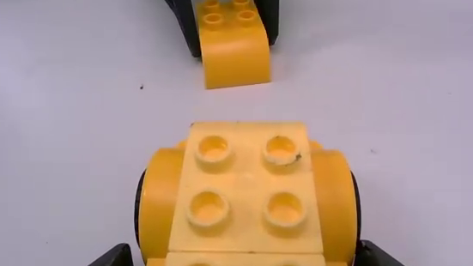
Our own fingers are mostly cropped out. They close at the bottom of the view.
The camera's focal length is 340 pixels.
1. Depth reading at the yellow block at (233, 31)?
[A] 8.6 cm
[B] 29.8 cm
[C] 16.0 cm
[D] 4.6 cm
C
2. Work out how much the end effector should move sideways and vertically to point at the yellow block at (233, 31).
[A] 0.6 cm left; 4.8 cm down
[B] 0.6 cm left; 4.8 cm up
B
